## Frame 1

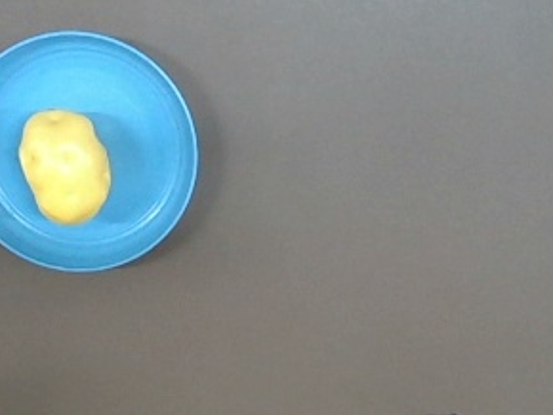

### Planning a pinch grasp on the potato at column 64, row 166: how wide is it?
To grasp the potato at column 64, row 166, the gripper must open about 6.3 centimeters.

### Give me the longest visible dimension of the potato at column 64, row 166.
Lengthwise, the potato at column 64, row 166 comes in at around 9.0 centimeters.

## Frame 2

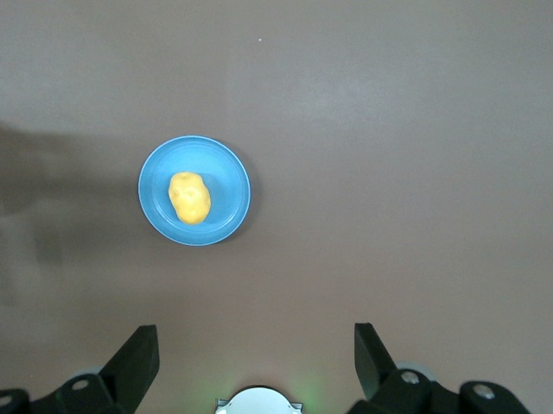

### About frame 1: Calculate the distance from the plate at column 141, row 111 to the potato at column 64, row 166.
The plate at column 141, row 111 and the potato at column 64, row 166 sit about 8.2 centimeters from each other.

